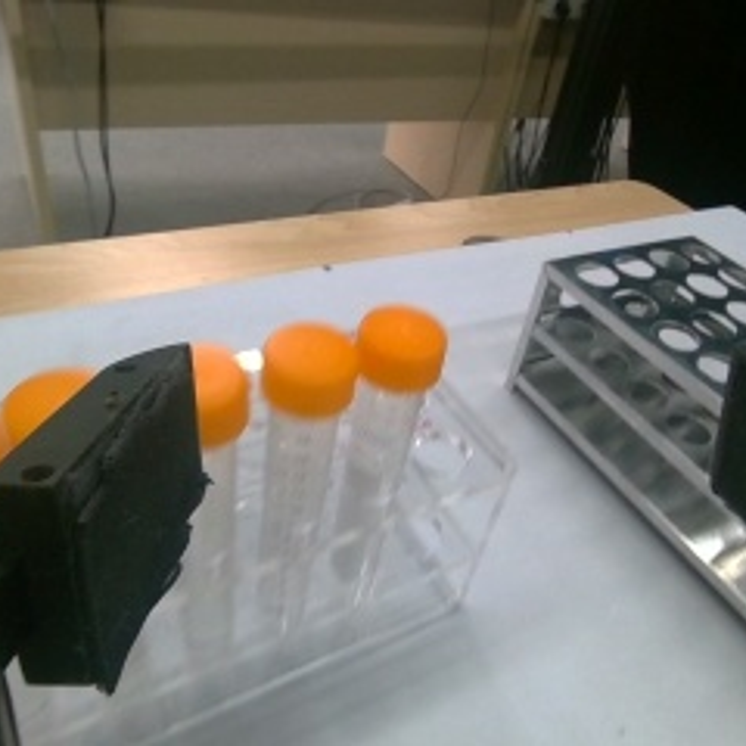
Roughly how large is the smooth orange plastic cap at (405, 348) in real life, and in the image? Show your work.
Physical size ≈ 2.0 cm
Opposite edges: (359, 348), (446, 348)
Size in the image = 446 - 359 = 87 px
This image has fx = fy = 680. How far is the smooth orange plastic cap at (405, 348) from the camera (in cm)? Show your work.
Distance from the camera = focal length · physical size / size in the image = 680 · 2.0 / 87 = 15.6 cm
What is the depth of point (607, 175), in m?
1.55
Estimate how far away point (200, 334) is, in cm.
33.9
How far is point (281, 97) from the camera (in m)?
1.51
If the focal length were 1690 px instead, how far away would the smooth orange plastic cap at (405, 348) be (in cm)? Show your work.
Distance from the camera = focal length · physical size / size in the image = 1690 · 2.0 / 87 = 38.9 cm
